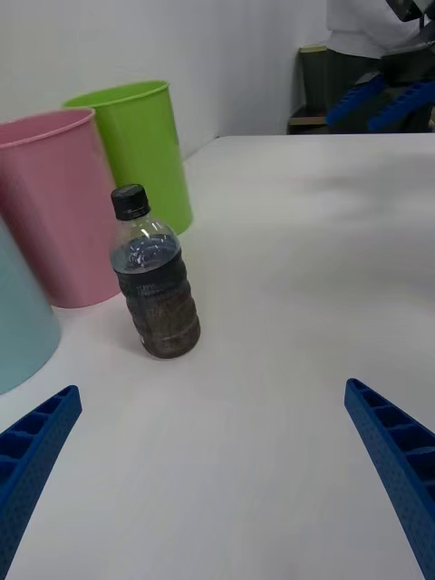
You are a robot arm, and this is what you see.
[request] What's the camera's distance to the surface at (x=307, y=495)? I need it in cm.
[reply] roughly 26.0 centimetres
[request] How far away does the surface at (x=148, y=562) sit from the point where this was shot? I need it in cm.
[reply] roughly 24.3 centimetres
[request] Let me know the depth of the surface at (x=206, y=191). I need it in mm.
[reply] roughly 740 millimetres
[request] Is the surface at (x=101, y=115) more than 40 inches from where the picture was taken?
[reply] no
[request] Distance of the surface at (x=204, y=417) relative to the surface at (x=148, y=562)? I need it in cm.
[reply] roughly 11.4 centimetres
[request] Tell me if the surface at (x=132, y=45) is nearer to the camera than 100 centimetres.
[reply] yes
